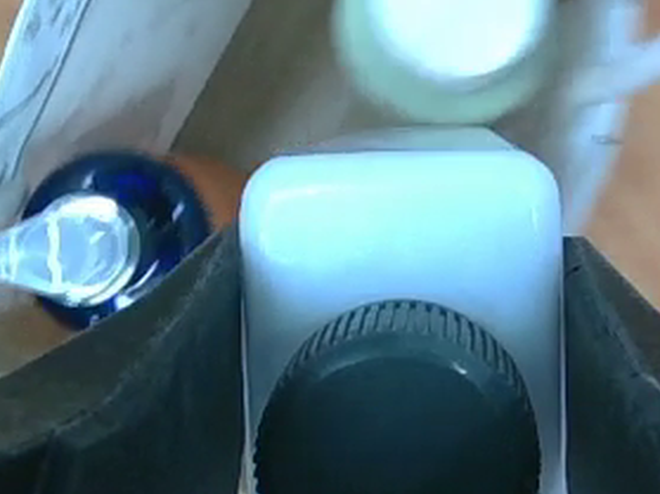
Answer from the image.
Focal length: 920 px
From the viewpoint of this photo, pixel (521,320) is 5.0 in away.
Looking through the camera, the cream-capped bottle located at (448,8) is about 9.5 in away.
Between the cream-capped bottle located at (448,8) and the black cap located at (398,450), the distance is 6.3 in.
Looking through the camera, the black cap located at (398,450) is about 4.4 in away.
